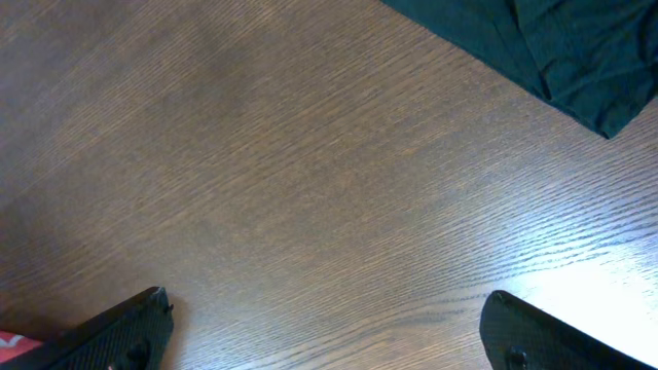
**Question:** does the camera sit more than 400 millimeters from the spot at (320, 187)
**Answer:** No

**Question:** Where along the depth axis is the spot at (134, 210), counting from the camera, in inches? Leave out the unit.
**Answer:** 12.0

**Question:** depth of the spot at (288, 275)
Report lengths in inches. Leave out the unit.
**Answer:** 11.4

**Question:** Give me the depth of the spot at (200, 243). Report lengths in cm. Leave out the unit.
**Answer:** 29.8

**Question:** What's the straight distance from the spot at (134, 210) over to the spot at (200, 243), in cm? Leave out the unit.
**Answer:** 7.1

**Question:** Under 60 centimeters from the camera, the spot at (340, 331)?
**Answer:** Yes

